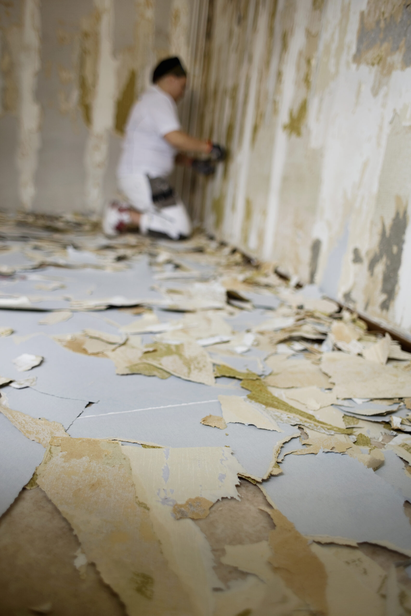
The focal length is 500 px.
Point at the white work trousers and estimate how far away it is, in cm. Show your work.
Location: (147, 206)
Edges: (119, 177), (190, 234)
Size in the image = sqrt((190 - 119)**2 + (234 - 177)**2) = 91 px
True size ~ 56.0 cm
Depth = focal length * true size / size in the image = 500 * 56.0 / 91 = 307.7 cm
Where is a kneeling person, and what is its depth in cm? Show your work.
Location: (157, 161)
Edges: (145, 233), (174, 57)
Size in the image = sqrt((174 - 145)**2 + (233 - 57)**2) = 178 px
True size ~ 109.3 cm
Depth = focal length * true size / size in the image = 500 * 109.3 / 178 = 307.0 cm
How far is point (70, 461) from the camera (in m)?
1.171
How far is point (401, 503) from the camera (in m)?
1.157
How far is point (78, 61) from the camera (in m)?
3.496
